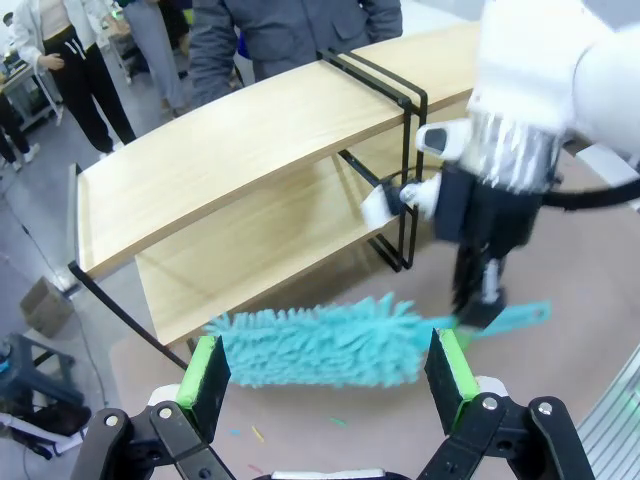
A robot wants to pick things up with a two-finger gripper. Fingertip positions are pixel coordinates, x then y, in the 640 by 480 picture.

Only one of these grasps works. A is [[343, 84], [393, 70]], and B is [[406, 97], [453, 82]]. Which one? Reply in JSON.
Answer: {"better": "A", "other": "off_balance"}

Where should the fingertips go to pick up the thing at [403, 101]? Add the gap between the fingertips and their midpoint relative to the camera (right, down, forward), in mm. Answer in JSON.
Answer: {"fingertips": [[354, 92], [387, 66]], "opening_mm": 84, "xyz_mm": [69, -222, 445]}

